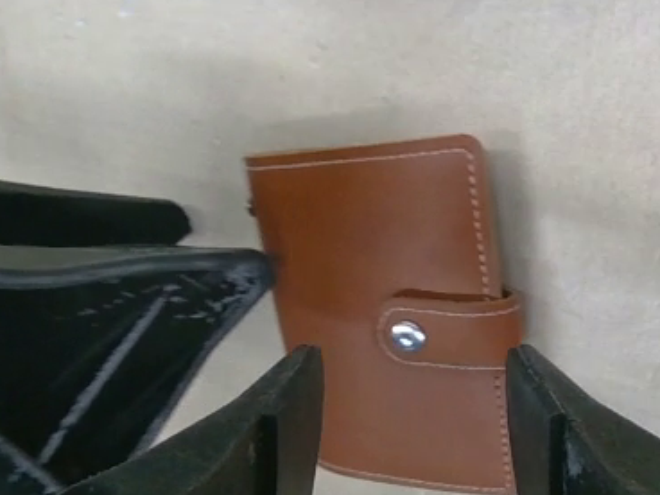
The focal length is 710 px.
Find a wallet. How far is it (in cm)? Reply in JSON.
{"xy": [377, 232], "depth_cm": 19.2}
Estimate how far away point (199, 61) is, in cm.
21.9
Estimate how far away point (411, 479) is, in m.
0.217
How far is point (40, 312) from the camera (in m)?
0.149
